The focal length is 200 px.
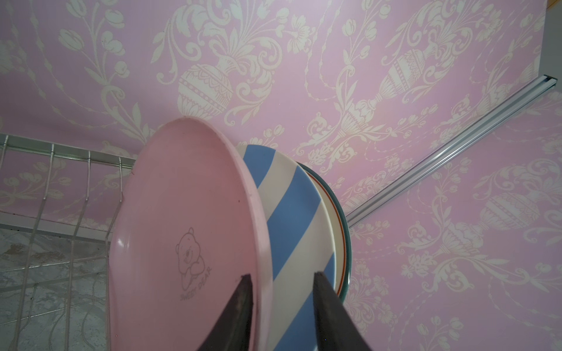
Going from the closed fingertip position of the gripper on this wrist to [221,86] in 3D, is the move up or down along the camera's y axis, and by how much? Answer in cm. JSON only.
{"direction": "up", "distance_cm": 18.5}

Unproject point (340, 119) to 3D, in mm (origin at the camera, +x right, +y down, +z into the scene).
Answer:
(131, -110, 437)

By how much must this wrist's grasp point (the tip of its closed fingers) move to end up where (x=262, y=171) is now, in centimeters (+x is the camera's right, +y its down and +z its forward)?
(-1.9, -5.1, 10.4)

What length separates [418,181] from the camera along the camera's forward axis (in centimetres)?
62.4

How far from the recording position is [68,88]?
0.913 ft

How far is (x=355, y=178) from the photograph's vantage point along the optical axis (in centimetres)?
59.0

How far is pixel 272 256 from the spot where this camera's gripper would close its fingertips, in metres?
0.080

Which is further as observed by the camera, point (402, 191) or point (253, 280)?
point (402, 191)

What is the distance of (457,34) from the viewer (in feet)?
1.246

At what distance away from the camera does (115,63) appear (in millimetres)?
275

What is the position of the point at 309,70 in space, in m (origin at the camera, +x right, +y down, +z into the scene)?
(0.050, -0.169, 0.352)

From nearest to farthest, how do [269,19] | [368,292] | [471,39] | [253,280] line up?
[253,280]
[269,19]
[471,39]
[368,292]

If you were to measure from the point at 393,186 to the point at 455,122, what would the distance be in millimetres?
230

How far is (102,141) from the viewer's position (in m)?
0.335

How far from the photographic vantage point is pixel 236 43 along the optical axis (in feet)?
0.977

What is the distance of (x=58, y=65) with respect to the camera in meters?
0.261

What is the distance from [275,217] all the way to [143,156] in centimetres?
13.5

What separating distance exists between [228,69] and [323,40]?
0.532 feet

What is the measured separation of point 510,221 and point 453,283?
7.52 inches

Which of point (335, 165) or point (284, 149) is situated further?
point (335, 165)

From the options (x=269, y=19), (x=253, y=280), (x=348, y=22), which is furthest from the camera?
(x=348, y=22)

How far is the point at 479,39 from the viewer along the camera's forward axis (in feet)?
1.309

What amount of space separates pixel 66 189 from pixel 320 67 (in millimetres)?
519

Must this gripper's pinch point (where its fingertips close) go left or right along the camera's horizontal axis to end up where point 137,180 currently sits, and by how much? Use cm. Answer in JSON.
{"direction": "left", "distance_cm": 13.8}

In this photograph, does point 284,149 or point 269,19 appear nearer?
point 269,19

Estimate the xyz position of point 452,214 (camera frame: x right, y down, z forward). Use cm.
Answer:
(47.3, 11.0, 54.4)

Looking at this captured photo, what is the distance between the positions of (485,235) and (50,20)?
880 millimetres
